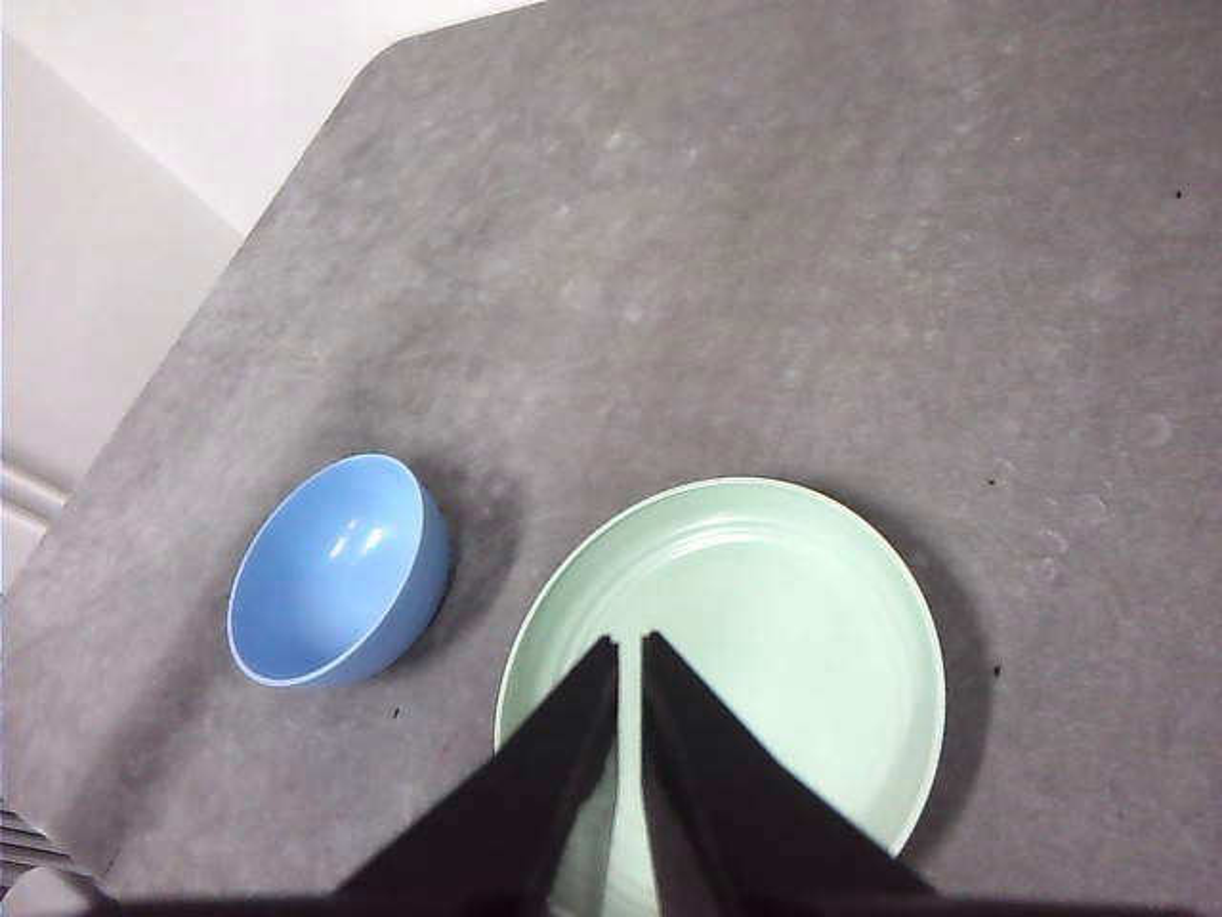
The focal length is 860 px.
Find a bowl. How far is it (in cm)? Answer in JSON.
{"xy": [340, 577], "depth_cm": 52.2}
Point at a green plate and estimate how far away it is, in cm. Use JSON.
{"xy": [770, 583], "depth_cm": 39.0}
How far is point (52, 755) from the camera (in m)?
0.586
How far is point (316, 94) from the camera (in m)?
1.005
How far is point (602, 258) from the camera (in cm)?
57.5
